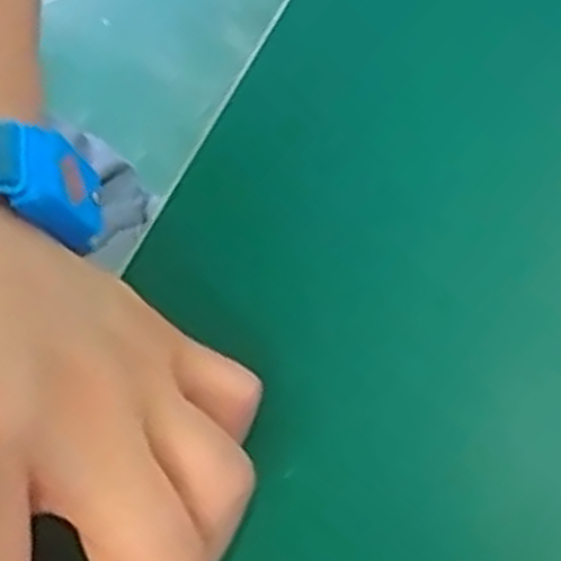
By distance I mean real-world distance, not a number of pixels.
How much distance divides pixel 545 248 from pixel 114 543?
16.93 inches

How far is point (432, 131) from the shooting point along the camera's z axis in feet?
1.98

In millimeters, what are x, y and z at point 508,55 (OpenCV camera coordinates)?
(134, -132, 508)

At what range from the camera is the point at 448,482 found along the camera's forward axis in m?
0.70

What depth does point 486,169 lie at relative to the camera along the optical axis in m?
0.59

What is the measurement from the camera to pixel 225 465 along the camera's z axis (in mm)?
246

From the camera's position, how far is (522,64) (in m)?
0.51

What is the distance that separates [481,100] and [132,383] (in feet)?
1.21

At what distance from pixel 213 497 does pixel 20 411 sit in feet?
0.17

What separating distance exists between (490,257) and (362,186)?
11.2 cm

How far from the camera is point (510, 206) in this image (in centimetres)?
59.7

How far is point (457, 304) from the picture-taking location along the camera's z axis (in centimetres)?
66.4

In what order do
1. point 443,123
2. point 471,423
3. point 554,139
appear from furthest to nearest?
point 471,423
point 443,123
point 554,139

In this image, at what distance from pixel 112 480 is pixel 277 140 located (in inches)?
19.01

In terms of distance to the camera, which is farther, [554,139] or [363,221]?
[363,221]

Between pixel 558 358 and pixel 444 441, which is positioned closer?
pixel 558 358

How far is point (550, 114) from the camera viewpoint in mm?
518

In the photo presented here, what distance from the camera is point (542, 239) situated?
1.947 ft

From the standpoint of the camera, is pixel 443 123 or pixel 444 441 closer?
pixel 443 123

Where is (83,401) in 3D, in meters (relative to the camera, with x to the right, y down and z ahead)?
(-0.046, 0.028, 0.238)

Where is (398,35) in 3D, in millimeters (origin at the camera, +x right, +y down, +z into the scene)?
(75, -157, 564)

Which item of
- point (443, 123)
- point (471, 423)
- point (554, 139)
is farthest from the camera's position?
point (471, 423)

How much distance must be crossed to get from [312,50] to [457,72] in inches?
4.61
